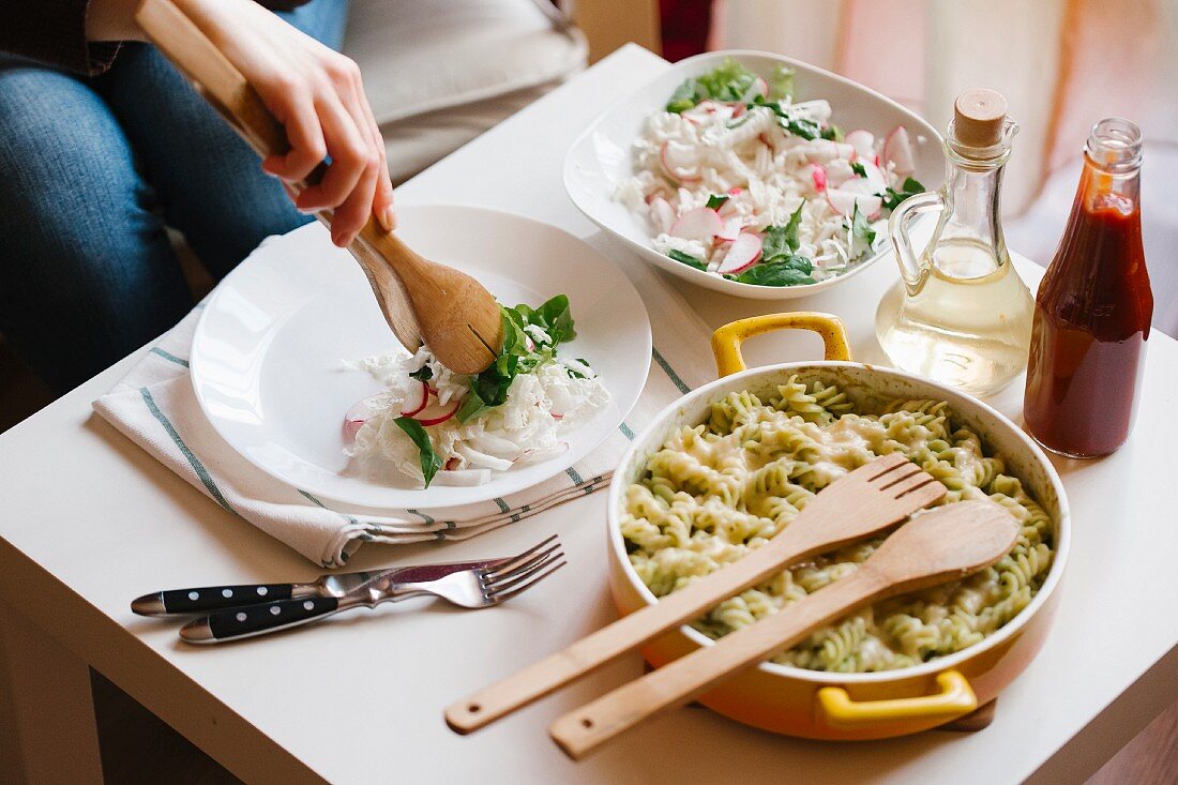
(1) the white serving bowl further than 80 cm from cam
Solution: yep
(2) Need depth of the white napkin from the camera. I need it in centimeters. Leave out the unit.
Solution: 95.9
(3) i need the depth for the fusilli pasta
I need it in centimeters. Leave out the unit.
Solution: 90.5
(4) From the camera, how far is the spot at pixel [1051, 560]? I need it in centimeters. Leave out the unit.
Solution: 86.4
